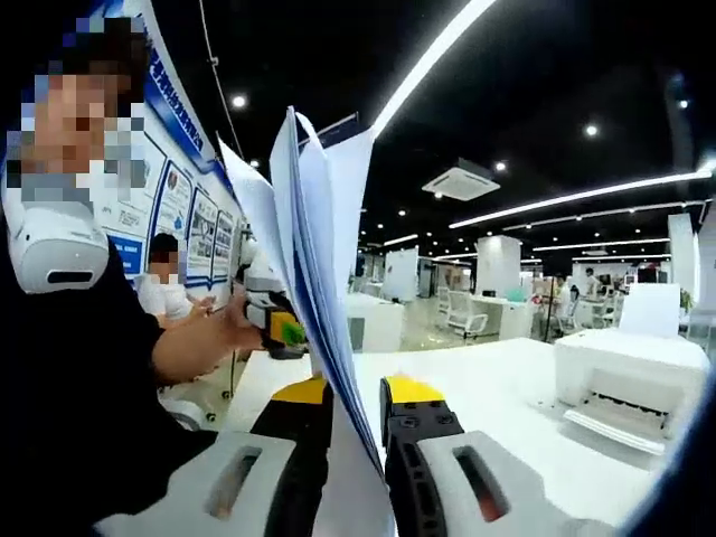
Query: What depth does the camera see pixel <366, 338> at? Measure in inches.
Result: 84.9 inches
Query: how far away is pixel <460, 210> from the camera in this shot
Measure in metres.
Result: 4.703 metres
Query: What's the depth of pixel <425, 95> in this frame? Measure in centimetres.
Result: 186.2 centimetres
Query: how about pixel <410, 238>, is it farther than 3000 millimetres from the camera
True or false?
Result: true
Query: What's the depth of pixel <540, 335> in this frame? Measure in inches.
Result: 117.9 inches
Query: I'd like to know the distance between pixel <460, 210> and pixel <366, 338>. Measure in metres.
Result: 3.888 metres
